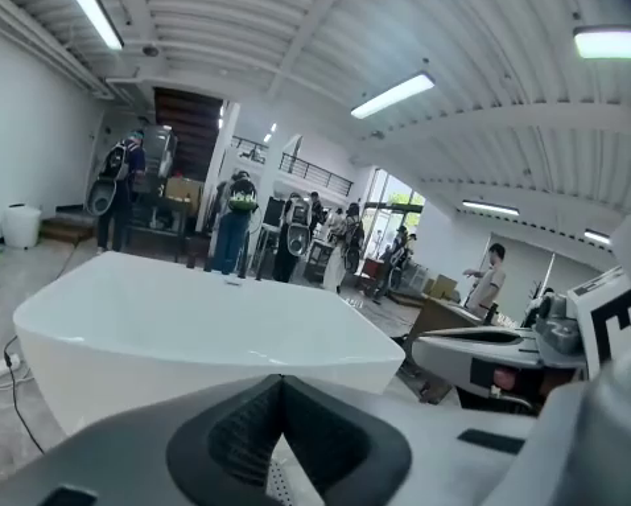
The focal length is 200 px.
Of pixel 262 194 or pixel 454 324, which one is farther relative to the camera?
pixel 262 194

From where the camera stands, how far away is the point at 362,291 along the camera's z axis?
173.51 inches

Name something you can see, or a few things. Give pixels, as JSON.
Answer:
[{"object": "dotted mat", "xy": [284, 502]}]

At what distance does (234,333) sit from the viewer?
1.850 ft

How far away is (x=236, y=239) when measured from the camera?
7.907 ft

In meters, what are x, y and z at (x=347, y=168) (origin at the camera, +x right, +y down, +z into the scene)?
(1.081, -2.726, 6.388)

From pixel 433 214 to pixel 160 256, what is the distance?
6.580 meters

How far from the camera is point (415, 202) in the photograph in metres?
5.648

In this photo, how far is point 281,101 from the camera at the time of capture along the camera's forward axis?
9.454 feet

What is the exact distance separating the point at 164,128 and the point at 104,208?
1.820 m

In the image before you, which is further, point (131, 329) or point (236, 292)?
point (236, 292)

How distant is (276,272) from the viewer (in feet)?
9.603

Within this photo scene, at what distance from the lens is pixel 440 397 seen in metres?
1.256

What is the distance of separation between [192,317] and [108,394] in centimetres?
35.3

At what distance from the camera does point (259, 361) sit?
0.474 m

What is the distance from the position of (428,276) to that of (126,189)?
6.739m

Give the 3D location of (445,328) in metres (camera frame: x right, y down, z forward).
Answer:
(1.044, 0.558, 1.416)

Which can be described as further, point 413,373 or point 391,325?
point 391,325
